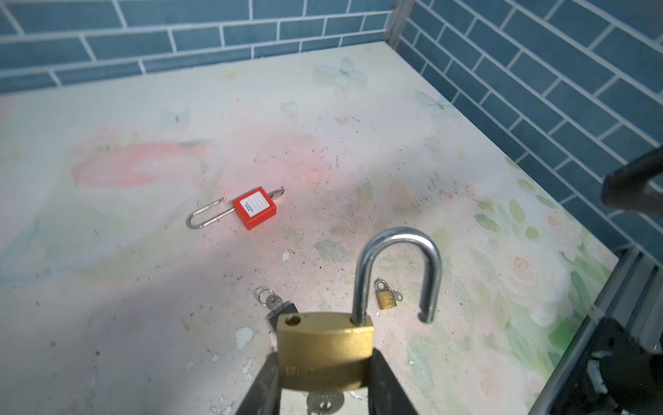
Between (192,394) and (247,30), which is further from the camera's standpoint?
(247,30)

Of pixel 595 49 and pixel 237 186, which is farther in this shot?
pixel 595 49

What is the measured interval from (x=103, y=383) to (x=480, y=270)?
0.480 meters

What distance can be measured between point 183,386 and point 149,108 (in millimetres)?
391

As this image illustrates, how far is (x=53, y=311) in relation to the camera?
0.771ft

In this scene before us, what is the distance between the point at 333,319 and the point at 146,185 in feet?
1.130

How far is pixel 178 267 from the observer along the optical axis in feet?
0.908

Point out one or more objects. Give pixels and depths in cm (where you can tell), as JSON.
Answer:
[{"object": "red padlock", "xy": [255, 208], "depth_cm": 30.9}, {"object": "large brass padlock", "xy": [323, 345], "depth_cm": 8.4}, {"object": "silver key", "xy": [325, 402]}]

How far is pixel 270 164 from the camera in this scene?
37.5cm

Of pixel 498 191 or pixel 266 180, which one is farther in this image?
pixel 498 191

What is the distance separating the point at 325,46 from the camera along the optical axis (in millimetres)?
606

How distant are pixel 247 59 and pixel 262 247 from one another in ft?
1.450

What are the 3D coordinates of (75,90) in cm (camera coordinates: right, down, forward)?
(-39.1, -20.3, 36.9)

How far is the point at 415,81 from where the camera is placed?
58.9 centimetres

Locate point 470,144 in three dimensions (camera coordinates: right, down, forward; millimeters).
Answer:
(324, -167, 509)

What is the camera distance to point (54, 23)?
1.116ft

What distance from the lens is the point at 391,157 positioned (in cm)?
43.9

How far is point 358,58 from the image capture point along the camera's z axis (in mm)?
584
